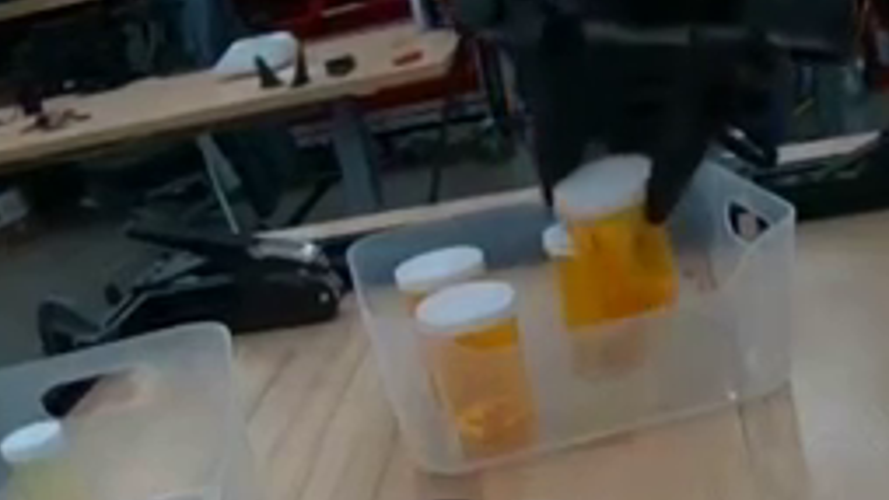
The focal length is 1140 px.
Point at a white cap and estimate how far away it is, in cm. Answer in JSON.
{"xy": [474, 305], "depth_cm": 51.0}
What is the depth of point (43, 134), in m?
2.46
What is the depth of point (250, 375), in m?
0.69
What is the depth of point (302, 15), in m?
3.54
